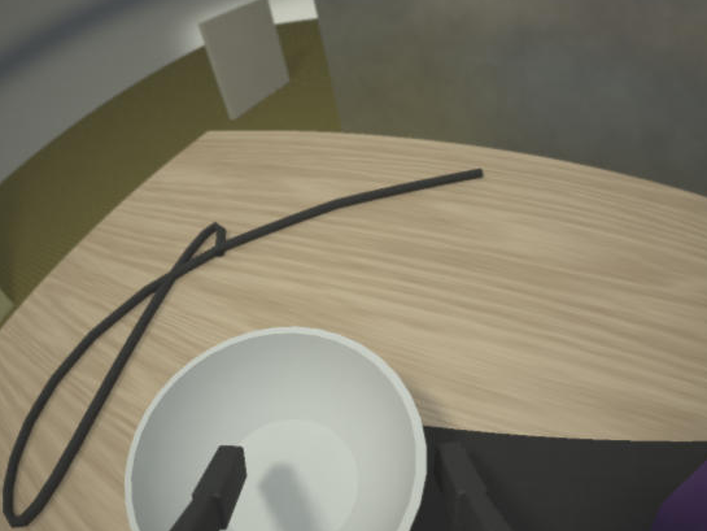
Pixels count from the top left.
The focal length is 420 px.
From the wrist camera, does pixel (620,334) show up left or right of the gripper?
right
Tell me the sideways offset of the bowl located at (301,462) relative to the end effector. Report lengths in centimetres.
1.5 to the left
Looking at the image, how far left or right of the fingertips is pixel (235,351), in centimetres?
4.1 to the left
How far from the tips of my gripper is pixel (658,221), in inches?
9.2
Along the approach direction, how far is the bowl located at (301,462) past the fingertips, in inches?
0.6
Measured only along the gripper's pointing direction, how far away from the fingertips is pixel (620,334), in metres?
0.034
